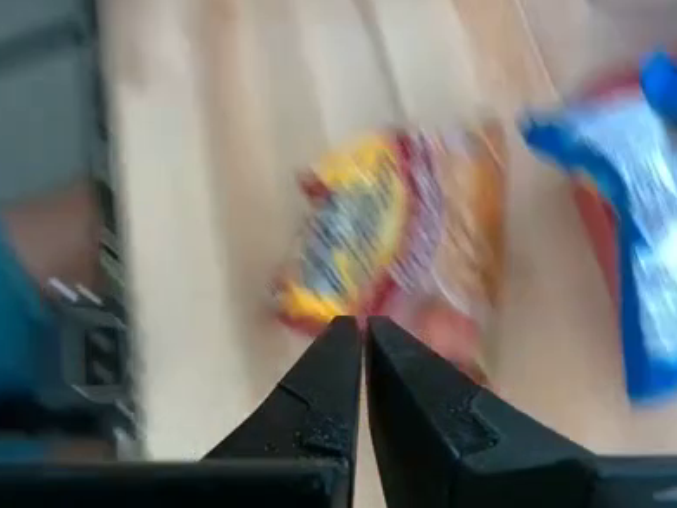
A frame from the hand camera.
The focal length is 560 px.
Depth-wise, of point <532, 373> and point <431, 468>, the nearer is point <431, 468>.
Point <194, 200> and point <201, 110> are 6.1 cm apart.
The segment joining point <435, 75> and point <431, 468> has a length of 29.0 cm.
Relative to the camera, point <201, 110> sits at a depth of 36.0 cm.
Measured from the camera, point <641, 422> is 25.6 cm away.
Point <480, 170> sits 27.0 cm from the camera.
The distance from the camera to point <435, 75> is 32.3 cm.
